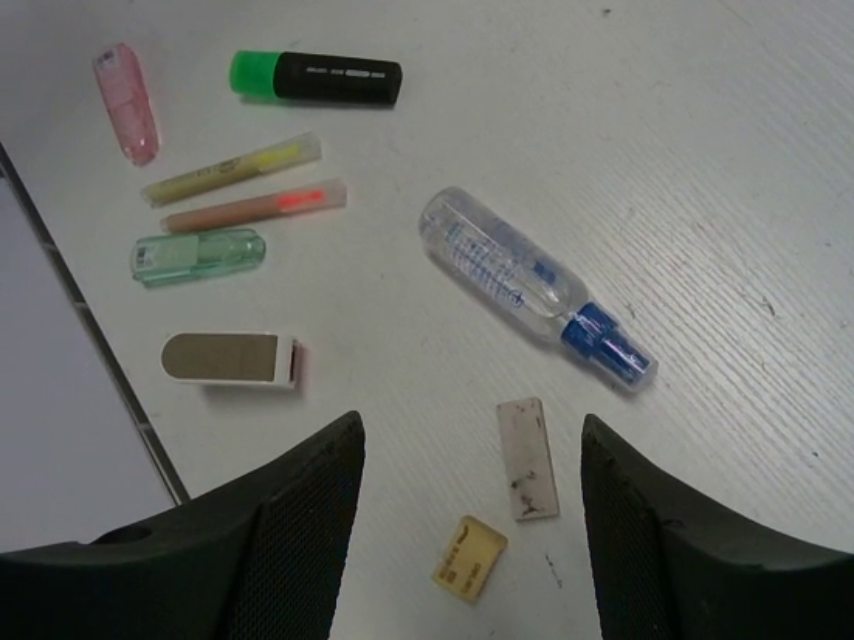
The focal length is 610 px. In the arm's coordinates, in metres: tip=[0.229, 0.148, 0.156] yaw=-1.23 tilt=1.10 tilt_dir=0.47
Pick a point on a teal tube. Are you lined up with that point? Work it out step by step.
Teal tube: pixel (199, 258)
Spot straight below the gripper: (558, 455)
Error right in the image ≈ -0.203 m
Error up in the image ≈ 0.112 m
Image right, in the arm's axes = (cos(yaw), sin(yaw)) = (cos(-1.23), sin(-1.23)) = (0.334, -0.942)
Image up, in the arm's axes = (-sin(yaw), cos(yaw)) = (0.942, 0.334)
Move = error right × image right + error up × image up = -0.203 × (0.334, -0.942) + 0.112 × (0.942, 0.334) = (0.038, 0.229) m
Goal = tip + move = (0.229, 0.148) + (0.038, 0.229) = (0.267, 0.377) m
Distance to move = √(0.038² + 0.229²) = 0.232 m
Lined up (within 0.02 m)? 0.232 ≥ 0.02, so no
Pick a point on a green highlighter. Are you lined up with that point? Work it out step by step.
Green highlighter: pixel (318, 78)
Spot straight below the gripper: (558, 455)
Error right in the image ≈ -0.130 m
Error up in the image ≈ 0.211 m
Image right, in the arm's axes = (cos(yaw), sin(yaw)) = (cos(-1.23), sin(-1.23)) = (0.334, -0.942)
Image up, in the arm's axes = (-sin(yaw), cos(yaw)) = (0.942, 0.334)
Move = error right × image right + error up × image up = -0.130 × (0.334, -0.942) + 0.211 × (0.942, 0.334) = (0.155, 0.193) m
Goal = tip + move = (0.229, 0.148) + (0.155, 0.193) = (0.384, 0.341) m
Distance to move = √(0.155² + 0.193²) = 0.248 m
Lined up (within 0.02 m)? 0.248 ≥ 0.02, so no
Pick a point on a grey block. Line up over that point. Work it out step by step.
Grey block: pixel (526, 457)
Spot straight below the gripper: (558, 455)
Error right in the image ≈ -0.013 m
Error up in the image ≈ -0.002 m
Image right, in the arm's axes = (cos(yaw), sin(yaw)) = (cos(-1.23), sin(-1.23)) = (0.334, -0.942)
Image up, in the arm's axes = (-sin(yaw), cos(yaw)) = (0.942, 0.334)
Move = error right × image right + error up × image up = -0.013 × (0.334, -0.942) + (-0.002) × (0.942, 0.334) = (-0.006, 0.012) m
Goal = tip + move = (0.229, 0.148) + (-0.006, 0.012) = (0.223, 0.160) m
Distance to move = √((-0.006)² + 0.012²) = 0.013 m
Lined up to begin with (within 0.02 m)? 0.013 < 0.02, so yes
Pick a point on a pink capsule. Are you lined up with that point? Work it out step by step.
Pink capsule: pixel (126, 101)
Spot straight below the gripper: (558, 455)
Error right in the image ≈ -0.271 m
Error up in the image ≈ 0.223 m
Image right, in the arm's axes = (cos(yaw), sin(yaw)) = (cos(-1.23), sin(-1.23)) = (0.334, -0.942)
Image up, in the arm's axes = (-sin(yaw), cos(yaw)) = (0.942, 0.334)
Move = error right × image right + error up × image up = -0.271 × (0.334, -0.942) + 0.223 × (0.942, 0.334) = (0.120, 0.330) m
Goal = tip + move = (0.229, 0.148) + (0.120, 0.330) = (0.349, 0.478) m
Distance to move = √(0.120² + 0.330²) = 0.351 m
Lined up (within 0.02 m)? 0.351 ≥ 0.02, so no
